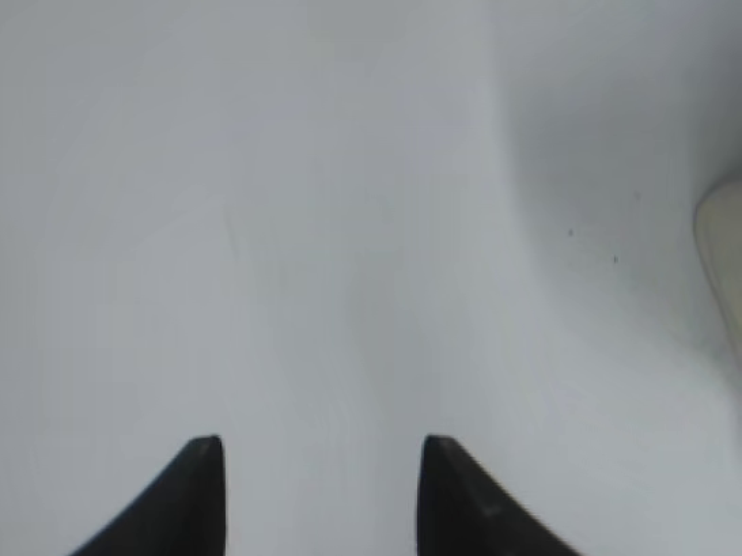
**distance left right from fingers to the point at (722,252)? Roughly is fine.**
200mm to the right

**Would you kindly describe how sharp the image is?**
The image is rather soft and blurry, with little fine detail.

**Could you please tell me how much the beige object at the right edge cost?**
I can't tell its price from the photo.

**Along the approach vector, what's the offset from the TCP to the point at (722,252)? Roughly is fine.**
220mm

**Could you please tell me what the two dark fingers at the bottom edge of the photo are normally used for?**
Gripping and holding objects

